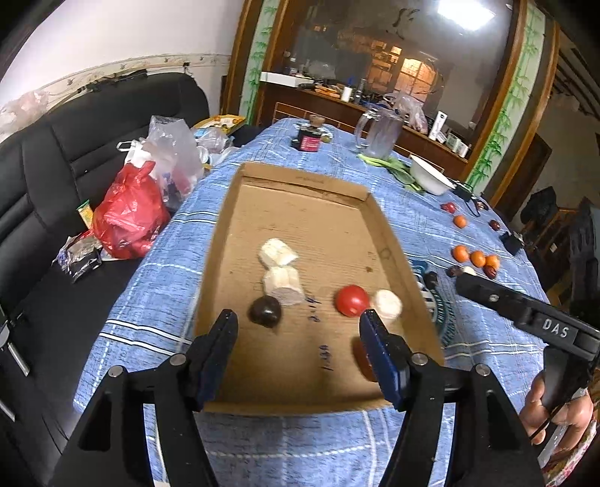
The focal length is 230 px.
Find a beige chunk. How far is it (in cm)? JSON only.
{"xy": [280, 281], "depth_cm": 18.6}
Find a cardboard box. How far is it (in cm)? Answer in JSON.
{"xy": [280, 371], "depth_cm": 16.1}
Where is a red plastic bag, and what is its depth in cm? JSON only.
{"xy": [132, 214], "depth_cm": 47.9}
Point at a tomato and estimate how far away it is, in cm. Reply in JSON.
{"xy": [353, 300], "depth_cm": 19.9}
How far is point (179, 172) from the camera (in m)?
0.62
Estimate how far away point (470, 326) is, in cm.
24.3
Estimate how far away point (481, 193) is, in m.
1.06
